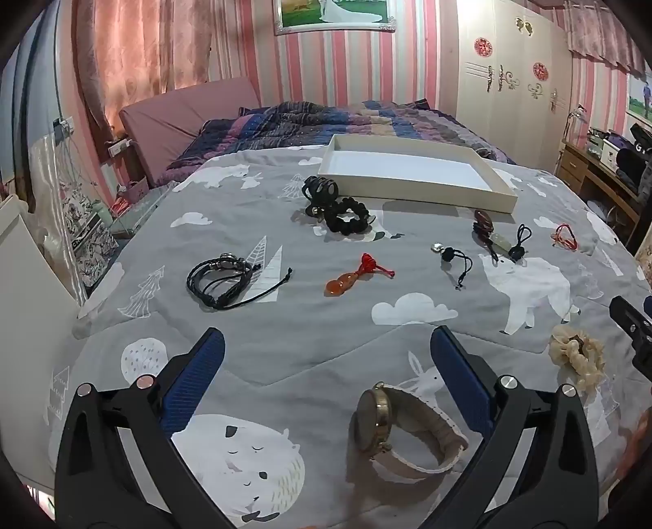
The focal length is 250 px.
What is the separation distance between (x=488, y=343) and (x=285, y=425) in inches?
7.16

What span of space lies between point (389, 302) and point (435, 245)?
0.351 ft

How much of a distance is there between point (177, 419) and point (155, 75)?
2.008 meters

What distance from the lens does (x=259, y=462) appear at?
0.410ft

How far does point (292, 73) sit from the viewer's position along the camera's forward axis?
234.7 centimetres

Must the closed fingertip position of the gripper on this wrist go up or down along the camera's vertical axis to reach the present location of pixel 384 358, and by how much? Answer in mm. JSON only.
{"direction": "down", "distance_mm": 43}

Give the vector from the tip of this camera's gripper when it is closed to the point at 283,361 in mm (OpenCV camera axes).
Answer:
(-33, 46, 55)

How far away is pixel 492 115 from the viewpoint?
1.855 meters

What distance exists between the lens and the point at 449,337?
0.094 metres

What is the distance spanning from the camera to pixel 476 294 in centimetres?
22.3

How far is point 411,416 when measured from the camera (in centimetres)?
14.3

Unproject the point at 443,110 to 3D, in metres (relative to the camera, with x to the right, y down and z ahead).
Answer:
(1.334, -1.693, 2.270)

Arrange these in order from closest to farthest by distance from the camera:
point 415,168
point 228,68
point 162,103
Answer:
point 415,168 → point 162,103 → point 228,68

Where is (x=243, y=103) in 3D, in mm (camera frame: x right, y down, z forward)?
(-899, -1709, 2256)

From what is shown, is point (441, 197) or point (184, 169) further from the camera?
point (184, 169)

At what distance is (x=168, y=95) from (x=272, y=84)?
1622 mm

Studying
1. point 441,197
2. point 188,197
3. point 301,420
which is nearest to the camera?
point 301,420

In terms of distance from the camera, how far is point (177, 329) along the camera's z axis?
0.205m

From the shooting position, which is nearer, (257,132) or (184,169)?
(184,169)

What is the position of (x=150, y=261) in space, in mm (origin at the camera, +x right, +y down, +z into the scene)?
(-234, 2, 278)

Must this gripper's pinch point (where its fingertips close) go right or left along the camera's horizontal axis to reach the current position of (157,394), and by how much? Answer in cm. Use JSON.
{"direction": "left", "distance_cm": 5.4}

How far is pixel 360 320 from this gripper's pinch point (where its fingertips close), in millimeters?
89

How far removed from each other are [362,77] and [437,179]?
2.734 m

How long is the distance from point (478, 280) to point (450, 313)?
0.062 m

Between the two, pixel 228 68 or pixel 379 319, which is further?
pixel 228 68

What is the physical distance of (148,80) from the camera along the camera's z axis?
1.030 metres

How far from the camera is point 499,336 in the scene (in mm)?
185
